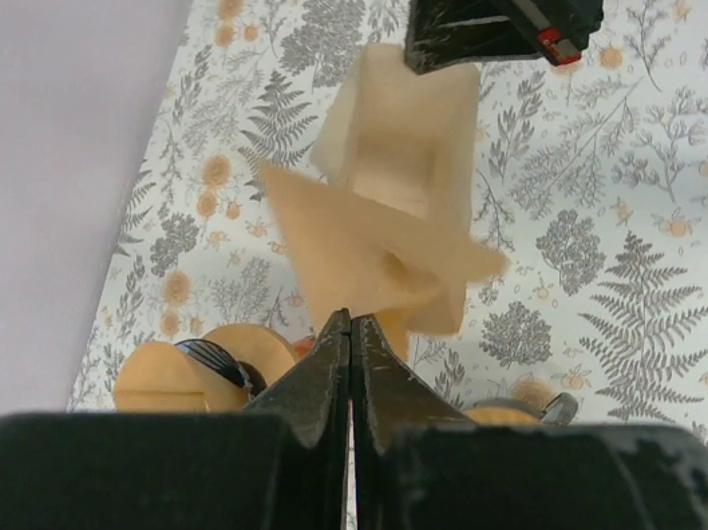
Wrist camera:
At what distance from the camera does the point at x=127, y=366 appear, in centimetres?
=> About 37.1 centimetres.
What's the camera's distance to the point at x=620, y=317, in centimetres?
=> About 44.3 centimetres from the camera.
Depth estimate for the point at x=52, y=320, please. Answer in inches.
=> About 24.7 inches from the camera.
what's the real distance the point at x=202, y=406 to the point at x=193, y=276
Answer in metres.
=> Around 0.245 metres.
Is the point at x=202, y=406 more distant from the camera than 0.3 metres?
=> yes
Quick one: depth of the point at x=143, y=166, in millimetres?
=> 669 millimetres, roughly.
